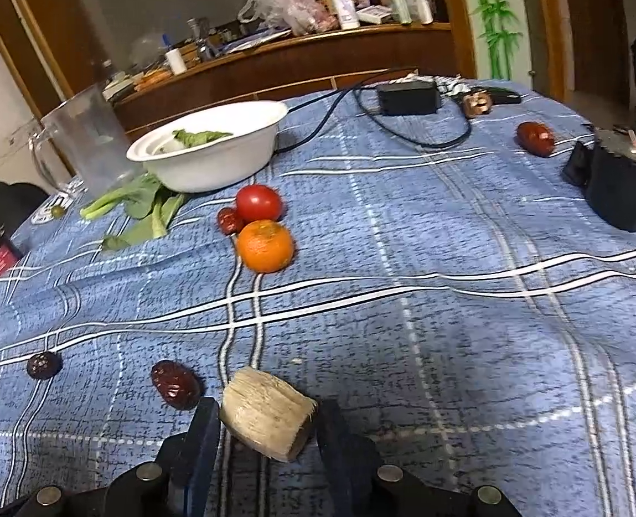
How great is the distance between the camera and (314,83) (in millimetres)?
751

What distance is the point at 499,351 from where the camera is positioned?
0.13 metres

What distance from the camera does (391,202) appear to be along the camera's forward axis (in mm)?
224

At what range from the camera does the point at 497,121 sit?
0.32m

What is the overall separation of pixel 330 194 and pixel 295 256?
0.07m

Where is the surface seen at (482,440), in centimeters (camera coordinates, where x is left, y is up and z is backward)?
(-6.4, -6.2, -10.1)

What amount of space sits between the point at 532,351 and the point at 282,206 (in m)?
0.18

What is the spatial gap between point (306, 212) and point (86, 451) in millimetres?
201

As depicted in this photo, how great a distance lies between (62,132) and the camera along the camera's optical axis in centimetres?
29.0

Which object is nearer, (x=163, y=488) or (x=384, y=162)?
(x=163, y=488)

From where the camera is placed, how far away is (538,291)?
0.479 feet

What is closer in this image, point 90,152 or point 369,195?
point 369,195

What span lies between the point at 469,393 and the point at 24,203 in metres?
1.44

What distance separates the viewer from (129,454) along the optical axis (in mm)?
119

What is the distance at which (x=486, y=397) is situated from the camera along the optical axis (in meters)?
0.12

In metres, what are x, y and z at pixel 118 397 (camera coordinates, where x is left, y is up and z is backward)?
(0.104, -0.070, -0.145)

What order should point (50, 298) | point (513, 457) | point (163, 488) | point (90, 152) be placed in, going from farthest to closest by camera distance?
point (90, 152) > point (50, 298) > point (513, 457) > point (163, 488)

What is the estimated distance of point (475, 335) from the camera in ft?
0.44

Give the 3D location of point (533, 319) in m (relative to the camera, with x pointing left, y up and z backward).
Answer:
(-0.101, -0.023, -0.133)

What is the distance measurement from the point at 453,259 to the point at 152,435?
17.5 centimetres

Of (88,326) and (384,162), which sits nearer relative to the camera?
(88,326)

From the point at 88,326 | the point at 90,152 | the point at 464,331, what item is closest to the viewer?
the point at 464,331

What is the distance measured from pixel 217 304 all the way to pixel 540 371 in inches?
6.55
